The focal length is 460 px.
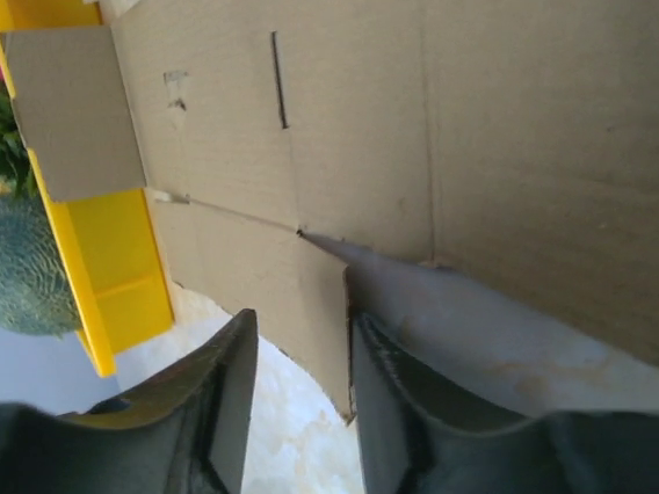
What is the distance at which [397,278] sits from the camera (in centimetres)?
13.1

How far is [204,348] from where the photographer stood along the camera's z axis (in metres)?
0.106

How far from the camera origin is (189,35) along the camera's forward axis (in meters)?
0.195

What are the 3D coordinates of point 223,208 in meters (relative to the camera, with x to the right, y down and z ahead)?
(-0.051, -0.018, 0.216)

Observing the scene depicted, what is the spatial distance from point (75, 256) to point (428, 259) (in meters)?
0.251

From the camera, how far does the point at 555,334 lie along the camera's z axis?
3.77 inches

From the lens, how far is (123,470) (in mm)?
47

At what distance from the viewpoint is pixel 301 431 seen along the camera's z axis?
214 millimetres

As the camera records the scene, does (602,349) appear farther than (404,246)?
No

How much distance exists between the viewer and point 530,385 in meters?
0.104

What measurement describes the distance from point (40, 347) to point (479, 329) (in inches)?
35.36

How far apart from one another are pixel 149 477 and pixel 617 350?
0.084 m

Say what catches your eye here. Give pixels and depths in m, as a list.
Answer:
- yellow tray (118, 253): 0.308 m
- paper box (466, 114): 0.099 m

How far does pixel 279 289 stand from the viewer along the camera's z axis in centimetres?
18.9

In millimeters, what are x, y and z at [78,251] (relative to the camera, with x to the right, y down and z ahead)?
(-161, 3, 285)

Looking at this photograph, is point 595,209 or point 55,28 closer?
point 595,209

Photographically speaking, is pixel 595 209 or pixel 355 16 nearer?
pixel 595 209
